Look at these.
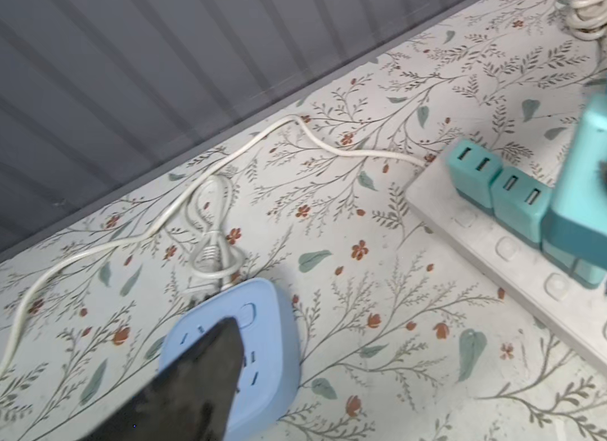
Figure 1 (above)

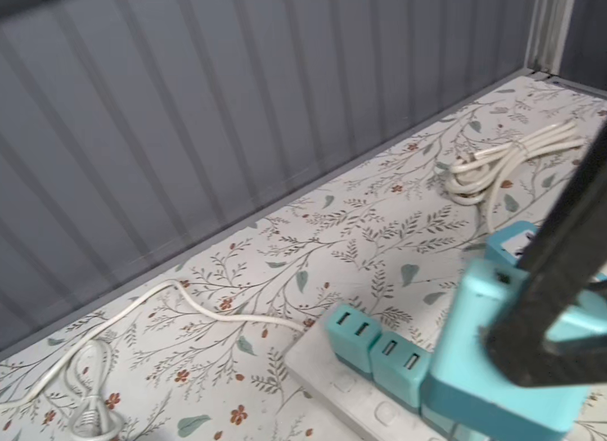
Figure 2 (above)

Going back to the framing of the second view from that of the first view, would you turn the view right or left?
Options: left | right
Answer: right
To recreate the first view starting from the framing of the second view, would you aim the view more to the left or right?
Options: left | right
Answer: left
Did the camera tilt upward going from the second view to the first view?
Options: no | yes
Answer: no
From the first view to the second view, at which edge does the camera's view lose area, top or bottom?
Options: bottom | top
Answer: bottom
